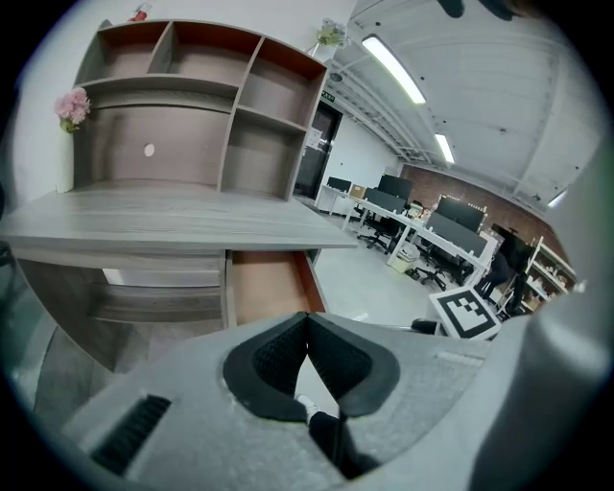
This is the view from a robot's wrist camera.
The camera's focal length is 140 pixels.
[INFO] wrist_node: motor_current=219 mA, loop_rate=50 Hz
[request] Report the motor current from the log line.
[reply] 219 mA
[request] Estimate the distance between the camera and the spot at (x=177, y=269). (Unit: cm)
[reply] Roughly 20.1 cm from the viewpoint.
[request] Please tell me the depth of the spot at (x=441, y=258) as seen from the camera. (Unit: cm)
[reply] 187.4 cm or so.
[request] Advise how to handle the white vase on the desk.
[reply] Grip it gently and keep it upright.
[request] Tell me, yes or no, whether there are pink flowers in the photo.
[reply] Yes, there are pink flowers on the left side of the desk.
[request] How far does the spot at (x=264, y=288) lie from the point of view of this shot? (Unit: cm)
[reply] 30.9 cm, roughly.
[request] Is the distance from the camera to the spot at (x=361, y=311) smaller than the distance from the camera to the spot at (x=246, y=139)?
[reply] No.
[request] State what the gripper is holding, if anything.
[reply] The gripper isn't holding anything.
